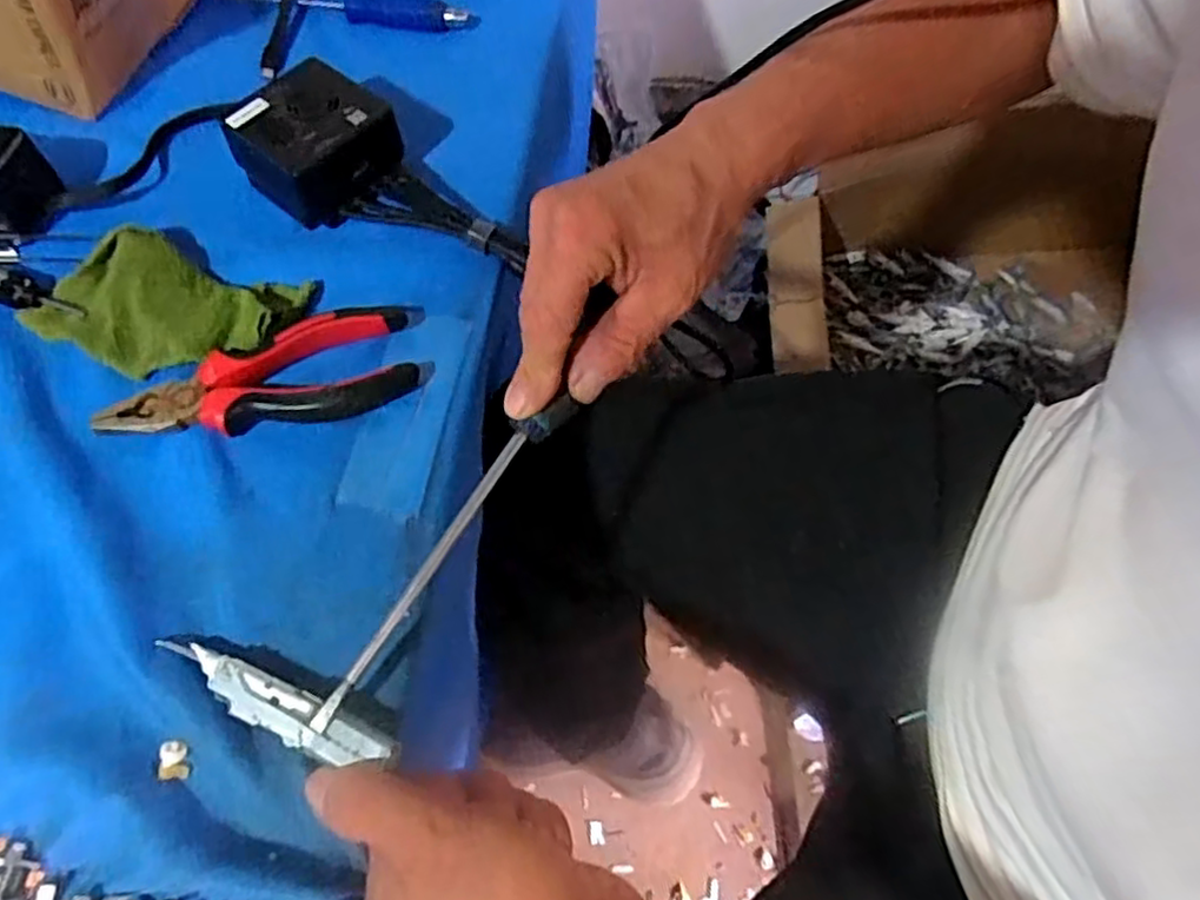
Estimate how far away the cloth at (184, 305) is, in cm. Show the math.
Opposite edges: (18, 317), (320, 286)
True span across the view ≈ 16.5 cm
Apparent span = √((320 − 18)² + (317 − 286)²) = 304 px
Focal length ≈ 780 px
Distance = focal length × true span ÷ apparent span = 780 × 16.5 ÷ 304 = 42.3 cm
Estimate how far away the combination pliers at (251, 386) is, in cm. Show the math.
Opposite edges: (90, 420), (424, 364)
True span across the view ≈ 17.0 cm
Apparent span = √((424 − 90)² + (420 − 364)²) = 339 px
Distance = focal length × true span ÷ apparent span = 780 × 17.0 ÷ 339 = 39.1 cm
